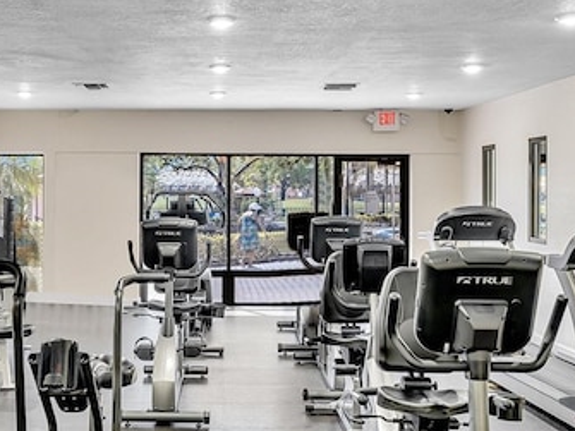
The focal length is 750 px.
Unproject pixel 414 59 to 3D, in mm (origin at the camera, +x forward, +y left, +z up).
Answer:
(5980, -996, 1234)

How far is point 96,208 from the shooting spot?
9.61 m

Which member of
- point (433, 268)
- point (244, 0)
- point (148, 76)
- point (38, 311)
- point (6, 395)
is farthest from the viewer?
point (38, 311)

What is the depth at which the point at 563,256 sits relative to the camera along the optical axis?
4468mm

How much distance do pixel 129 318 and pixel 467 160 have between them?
4.66 meters

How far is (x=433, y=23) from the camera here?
467cm

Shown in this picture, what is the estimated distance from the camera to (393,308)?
270cm

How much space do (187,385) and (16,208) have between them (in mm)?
4987

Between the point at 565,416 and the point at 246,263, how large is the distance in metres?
5.60

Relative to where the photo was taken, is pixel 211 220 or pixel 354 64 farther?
pixel 211 220

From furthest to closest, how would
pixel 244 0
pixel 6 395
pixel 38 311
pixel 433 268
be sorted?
1. pixel 38 311
2. pixel 6 395
3. pixel 244 0
4. pixel 433 268

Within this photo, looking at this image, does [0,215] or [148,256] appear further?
[0,215]

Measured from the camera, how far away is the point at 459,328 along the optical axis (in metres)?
2.44

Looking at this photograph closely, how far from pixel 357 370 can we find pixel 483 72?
121 inches

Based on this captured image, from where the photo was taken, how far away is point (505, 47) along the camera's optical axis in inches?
216

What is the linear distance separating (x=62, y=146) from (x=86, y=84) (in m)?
2.61

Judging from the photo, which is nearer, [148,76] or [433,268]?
[433,268]

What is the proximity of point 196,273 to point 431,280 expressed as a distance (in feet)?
12.3

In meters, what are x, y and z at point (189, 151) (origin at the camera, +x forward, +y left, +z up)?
(9.67, 1.28, 0.83)

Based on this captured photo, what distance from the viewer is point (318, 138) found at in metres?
9.67

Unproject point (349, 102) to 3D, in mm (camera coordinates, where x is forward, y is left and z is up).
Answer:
(8681, -704, 1306)

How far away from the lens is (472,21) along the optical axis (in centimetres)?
463

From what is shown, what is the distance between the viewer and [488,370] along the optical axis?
249 centimetres
